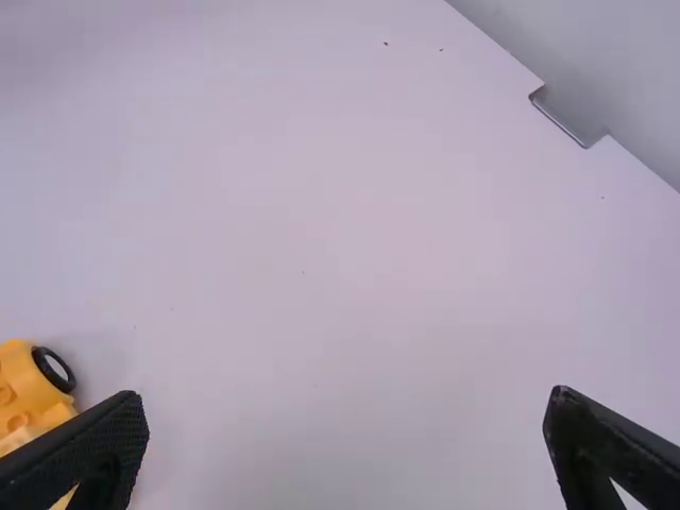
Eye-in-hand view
depth from camera for the spot at <45, 68>
1. 0.295 meters
2. 0.599 meters
1
what's the real distance the spot at <75, 154> to the spot at <402, 352>
1. 0.243 meters
2. 0.354 meters
3. 0.167 meters
1
what is distance of the spot at <298, 262> to the camera
1. 0.163 meters
2. 0.256 meters
2
Tell me the distance from the camera to the spot at <75, 154>.
1. 0.269 meters
2. 0.587 meters
1
How far away does the spot at <324, 342> sit from the point where this was shot?
1. 0.089 meters
2. 0.146 meters
3. 0.390 meters
4. 0.238 meters
4
How much distance separates the camera from the spot at <51, 370>?
1. 0.196 meters
2. 0.802 meters
3. 1.623 meters
4. 0.397 meters
1
what is distance of the spot at <324, 196> to the camera
1. 0.279 meters
2. 0.061 meters
3. 0.130 meters
4. 0.029 meters
1
